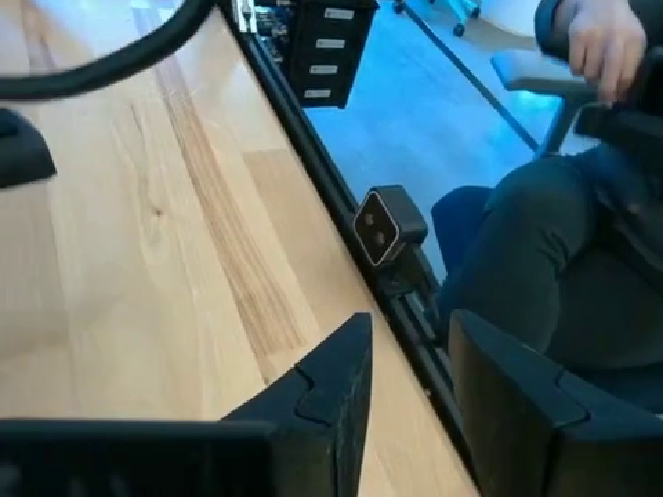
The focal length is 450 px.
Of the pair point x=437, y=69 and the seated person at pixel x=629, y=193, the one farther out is point x=437, y=69.
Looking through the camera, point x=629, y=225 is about 0.60 m away.
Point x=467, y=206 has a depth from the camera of 0.82 m.
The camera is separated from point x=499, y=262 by 0.62 m.
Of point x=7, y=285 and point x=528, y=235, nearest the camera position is point x=7, y=285.
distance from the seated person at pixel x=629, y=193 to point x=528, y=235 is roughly 0.15 m
